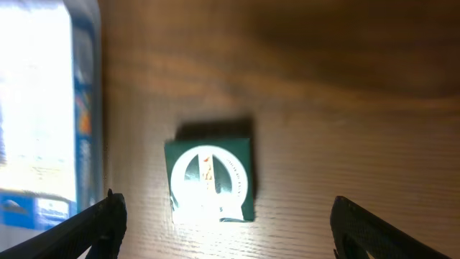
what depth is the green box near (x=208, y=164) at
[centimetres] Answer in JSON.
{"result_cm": 17.0}
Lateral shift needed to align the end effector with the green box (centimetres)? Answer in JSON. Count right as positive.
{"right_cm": -1.4}
